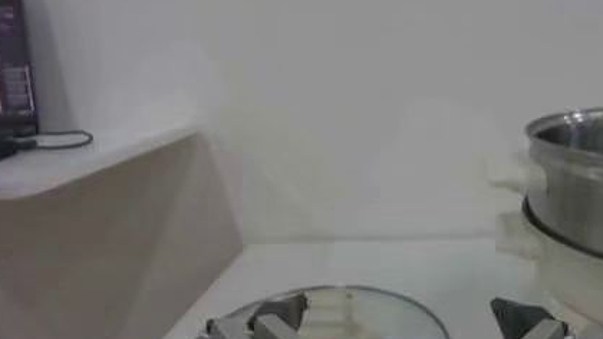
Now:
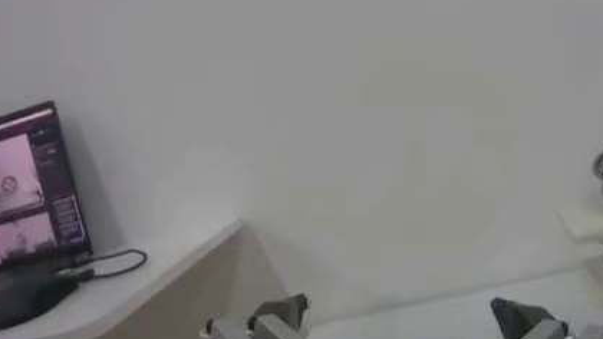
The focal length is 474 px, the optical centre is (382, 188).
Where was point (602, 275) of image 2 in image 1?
[512, 224]
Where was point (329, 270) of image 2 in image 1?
[275, 192]
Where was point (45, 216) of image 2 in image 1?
out of view
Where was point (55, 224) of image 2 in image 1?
[3, 92]
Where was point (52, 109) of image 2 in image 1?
out of view
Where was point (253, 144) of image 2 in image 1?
[221, 52]
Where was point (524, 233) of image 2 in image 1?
[467, 191]
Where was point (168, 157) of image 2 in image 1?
[133, 48]
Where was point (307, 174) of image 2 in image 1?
[271, 93]
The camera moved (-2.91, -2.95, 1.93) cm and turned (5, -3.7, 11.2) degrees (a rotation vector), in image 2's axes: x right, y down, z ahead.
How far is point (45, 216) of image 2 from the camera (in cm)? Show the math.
Same point in image 1: out of view, so can't triangulate
Estimated depth ≈ 75.4 cm
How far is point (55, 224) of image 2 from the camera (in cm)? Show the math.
Same point in image 1: (3, 92)
Lens distortion: too large to triangulate
Estimated depth ≈ 75.2 cm
